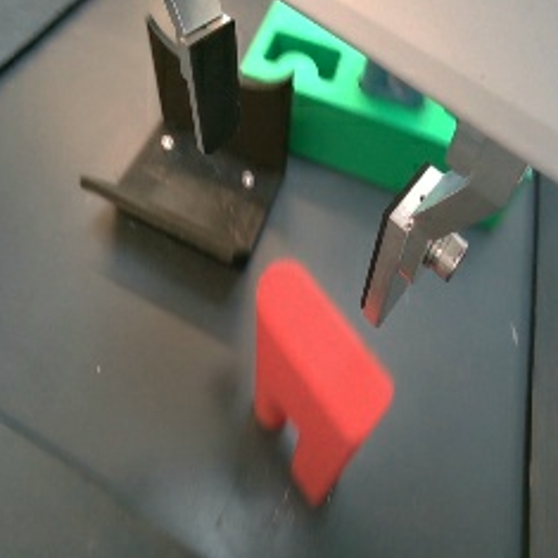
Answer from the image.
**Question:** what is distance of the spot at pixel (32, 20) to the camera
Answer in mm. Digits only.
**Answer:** 373

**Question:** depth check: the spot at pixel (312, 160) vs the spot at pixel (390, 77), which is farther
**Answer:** spot at pixel (312, 160)

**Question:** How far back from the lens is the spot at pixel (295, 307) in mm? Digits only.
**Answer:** 150

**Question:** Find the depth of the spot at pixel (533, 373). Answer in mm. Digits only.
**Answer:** 250

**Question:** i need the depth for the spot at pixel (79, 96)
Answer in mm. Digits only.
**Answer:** 349

